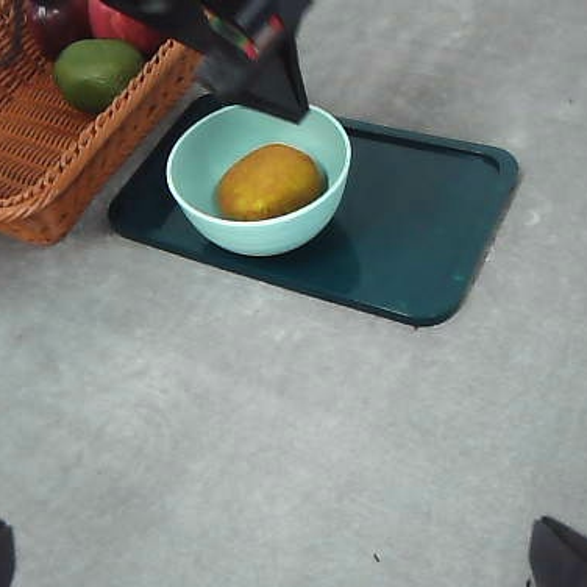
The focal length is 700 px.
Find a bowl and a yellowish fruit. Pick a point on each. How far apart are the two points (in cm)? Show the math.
Bowl: at (259, 234), depth ≈ 43.4 cm
Yellowish fruit: at (269, 183), depth ≈ 45.9 cm
Offset in the image plane ≈ 3.9 cm
Depth offset = 45.9 − 43.4 = 2.5 cm
Total distance = √(offset in the image plane² + depth offset²) = √(3.9² + 2.5²) = 4.6 cm
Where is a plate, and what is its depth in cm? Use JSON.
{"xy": [431, 217], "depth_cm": 48.2}
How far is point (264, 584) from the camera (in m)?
0.362
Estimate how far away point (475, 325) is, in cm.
43.3
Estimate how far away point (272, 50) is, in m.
0.373
